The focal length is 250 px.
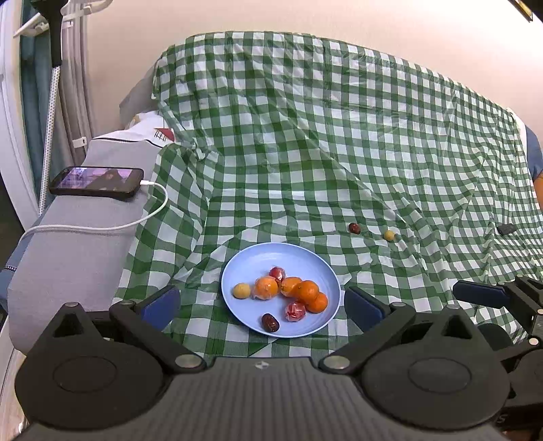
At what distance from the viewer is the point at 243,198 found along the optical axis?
0.621 meters

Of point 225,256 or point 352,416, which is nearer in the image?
point 352,416

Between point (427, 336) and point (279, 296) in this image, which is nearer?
point (427, 336)

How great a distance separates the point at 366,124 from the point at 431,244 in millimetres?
405

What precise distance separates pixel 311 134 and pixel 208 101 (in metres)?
0.294

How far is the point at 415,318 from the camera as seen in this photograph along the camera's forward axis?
3.18 inches

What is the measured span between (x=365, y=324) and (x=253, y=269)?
0.344 meters

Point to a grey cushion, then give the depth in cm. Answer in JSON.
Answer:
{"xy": [75, 251], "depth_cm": 23.8}

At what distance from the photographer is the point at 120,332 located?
0.249 ft

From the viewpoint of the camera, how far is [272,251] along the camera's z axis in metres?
0.473

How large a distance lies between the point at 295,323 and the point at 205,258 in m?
0.192

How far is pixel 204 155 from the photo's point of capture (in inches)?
24.85

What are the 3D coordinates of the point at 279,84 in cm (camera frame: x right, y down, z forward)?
(4.5, -39.5, 62.5)

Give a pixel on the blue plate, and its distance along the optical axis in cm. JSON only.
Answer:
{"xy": [319, 271], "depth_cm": 44.6}

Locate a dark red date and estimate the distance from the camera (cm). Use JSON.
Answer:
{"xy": [270, 322], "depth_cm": 34.9}

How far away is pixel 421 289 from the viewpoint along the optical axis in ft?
1.389

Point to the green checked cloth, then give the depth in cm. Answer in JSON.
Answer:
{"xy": [305, 135], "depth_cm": 63.1}

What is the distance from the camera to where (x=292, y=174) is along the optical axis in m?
0.669

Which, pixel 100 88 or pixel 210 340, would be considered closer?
pixel 210 340

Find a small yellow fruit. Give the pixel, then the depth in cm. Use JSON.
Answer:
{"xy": [242, 291], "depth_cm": 38.7}

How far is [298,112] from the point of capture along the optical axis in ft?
2.093

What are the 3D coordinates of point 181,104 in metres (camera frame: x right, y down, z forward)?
(-0.231, -0.343, 0.627)

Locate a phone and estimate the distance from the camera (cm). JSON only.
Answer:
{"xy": [97, 181], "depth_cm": 32.8}
